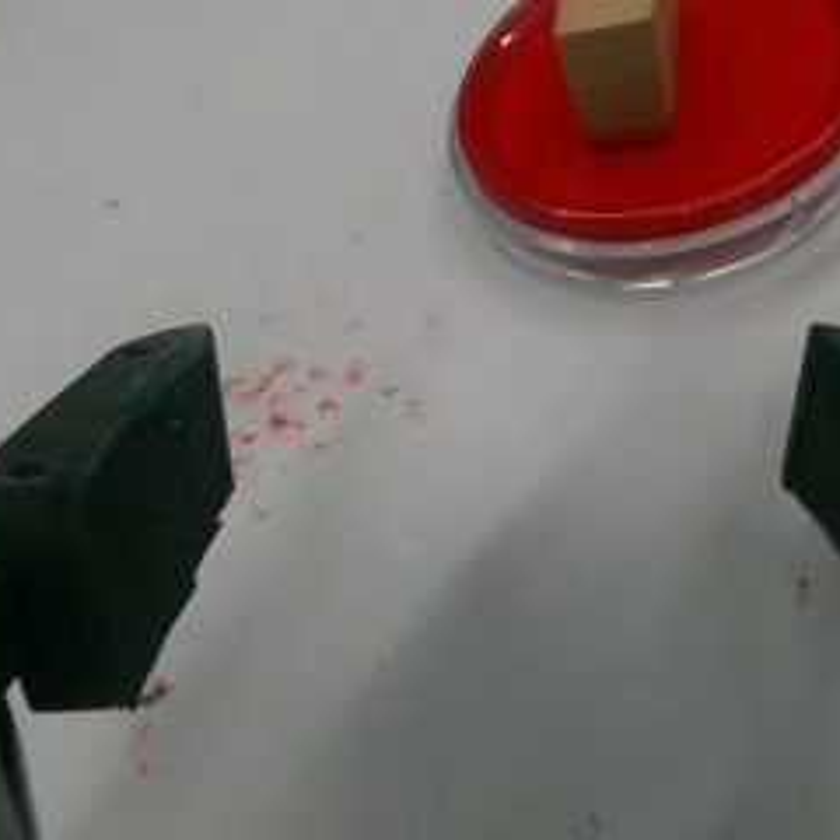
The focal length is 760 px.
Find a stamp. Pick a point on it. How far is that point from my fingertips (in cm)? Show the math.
Where the fingertips would meet: at (503, 387), depth ≈ 10.8 cm
Stamp: at (617, 64), depth ≈ 11.6 cm
Forward = object depth - fingertip depth = 11.6 - 10.8 = 0.8 cm
Right of the fingertips ≈ 1.8 cm
Down from the fingertips ≈ -5.0 cm
Distance = sqrt(forward^2 + right^2 + down^2) = sqrt(0.8^2 + 1.8^2 + (-5.0)^2) = 5.4 cm
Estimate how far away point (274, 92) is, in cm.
19.9
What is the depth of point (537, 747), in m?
0.105
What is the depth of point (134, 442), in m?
0.079
